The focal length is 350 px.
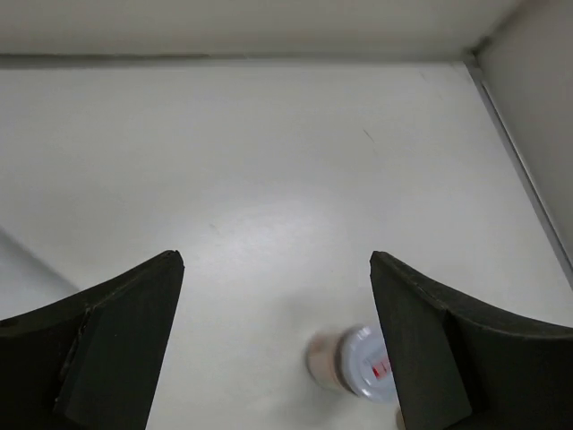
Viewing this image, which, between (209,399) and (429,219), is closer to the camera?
(209,399)

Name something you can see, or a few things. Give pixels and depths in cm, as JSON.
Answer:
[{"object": "silvery-lidded jar", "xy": [358, 363], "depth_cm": 28.4}]

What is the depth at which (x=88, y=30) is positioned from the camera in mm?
380

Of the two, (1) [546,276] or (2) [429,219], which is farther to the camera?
(1) [546,276]

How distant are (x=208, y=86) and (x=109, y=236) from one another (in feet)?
0.705

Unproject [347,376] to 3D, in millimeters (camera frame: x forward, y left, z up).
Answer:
(281, -47, -126)

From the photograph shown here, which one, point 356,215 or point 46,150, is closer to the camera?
point 46,150

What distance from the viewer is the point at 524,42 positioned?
588 millimetres

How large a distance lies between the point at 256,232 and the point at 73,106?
9.32 inches

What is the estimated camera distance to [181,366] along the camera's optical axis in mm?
326

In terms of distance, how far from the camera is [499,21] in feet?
1.961

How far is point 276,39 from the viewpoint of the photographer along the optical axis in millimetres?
480

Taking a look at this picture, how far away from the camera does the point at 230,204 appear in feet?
1.283

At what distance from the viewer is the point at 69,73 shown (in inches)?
14.91

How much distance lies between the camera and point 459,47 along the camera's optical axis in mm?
623

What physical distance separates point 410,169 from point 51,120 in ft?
1.436

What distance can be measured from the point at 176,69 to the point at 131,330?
397 millimetres

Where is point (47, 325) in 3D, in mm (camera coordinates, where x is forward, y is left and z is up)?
(72, 50, -22)
